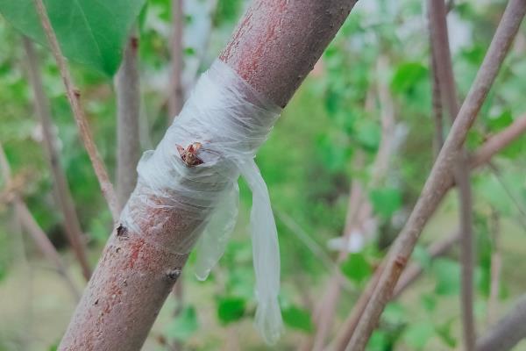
Which of the two, the thin twig @ column 56, row 163 or the spot at column 162, row 180, is further from the camera?
=> the thin twig @ column 56, row 163
So which is further, the spot at column 268, row 241 or the spot at column 276, row 66?
=> the spot at column 268, row 241
depth of the plastic grafting film
=> 39.3 cm
Tell me the distance from the viewpoint to the spot at column 232, row 86.
=> 38.2 cm
How far would I have to move to get from the thin twig @ column 56, row 163 to the spot at column 232, row 86 in a straight line?
=> 27.2 cm
